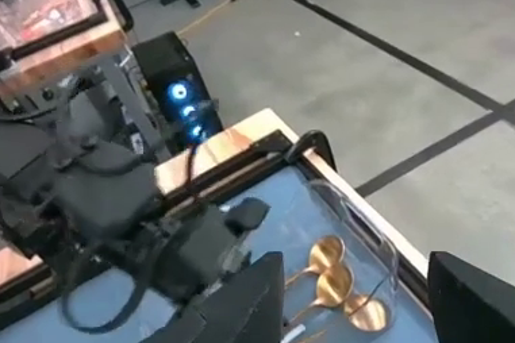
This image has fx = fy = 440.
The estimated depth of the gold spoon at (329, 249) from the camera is 21.8 inches.
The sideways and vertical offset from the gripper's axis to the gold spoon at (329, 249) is 0.2 inches to the left and 7.8 inches down.
